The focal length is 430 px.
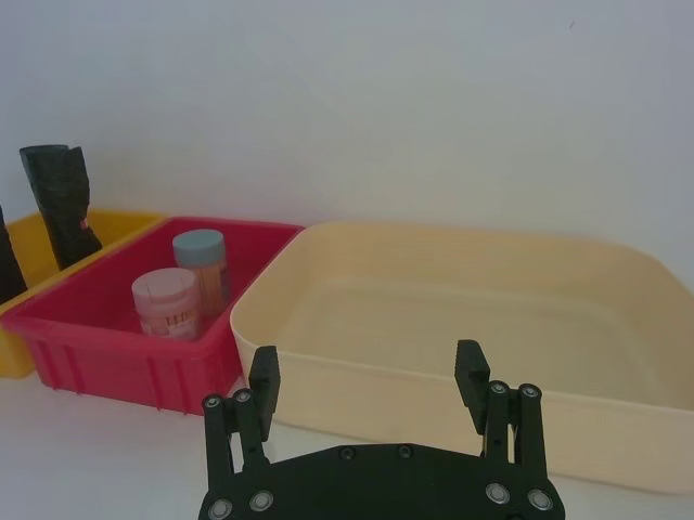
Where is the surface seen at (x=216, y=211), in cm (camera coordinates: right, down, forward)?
(-17.6, -6.4, 56.5)

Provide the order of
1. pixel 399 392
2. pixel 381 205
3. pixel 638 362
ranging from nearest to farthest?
pixel 399 392
pixel 638 362
pixel 381 205

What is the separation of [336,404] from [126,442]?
0.543ft

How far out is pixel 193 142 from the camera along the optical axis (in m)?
0.53

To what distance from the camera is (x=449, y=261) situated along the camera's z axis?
0.48 meters

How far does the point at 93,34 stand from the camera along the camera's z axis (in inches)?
19.50

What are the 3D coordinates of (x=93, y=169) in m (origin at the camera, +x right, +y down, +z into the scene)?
(-0.357, -0.127, 0.591)

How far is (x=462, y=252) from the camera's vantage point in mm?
472

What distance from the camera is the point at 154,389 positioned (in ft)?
1.08

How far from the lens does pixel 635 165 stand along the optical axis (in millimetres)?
405

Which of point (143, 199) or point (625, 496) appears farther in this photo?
point (143, 199)

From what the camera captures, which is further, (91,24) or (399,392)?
(91,24)

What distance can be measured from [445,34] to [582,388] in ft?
1.14

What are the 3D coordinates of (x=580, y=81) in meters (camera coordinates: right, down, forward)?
(0.211, -0.163, 0.385)

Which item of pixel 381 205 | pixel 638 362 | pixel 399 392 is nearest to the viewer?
pixel 399 392

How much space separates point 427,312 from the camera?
46.0 centimetres

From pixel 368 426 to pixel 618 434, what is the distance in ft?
0.52

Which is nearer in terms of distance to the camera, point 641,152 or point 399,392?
point 399,392

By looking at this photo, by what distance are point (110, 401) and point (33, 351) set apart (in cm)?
7.1

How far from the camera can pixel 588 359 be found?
15.60 inches

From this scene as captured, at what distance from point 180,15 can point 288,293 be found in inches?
13.05

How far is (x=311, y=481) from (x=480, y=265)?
40.2cm

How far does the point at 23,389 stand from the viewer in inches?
14.10
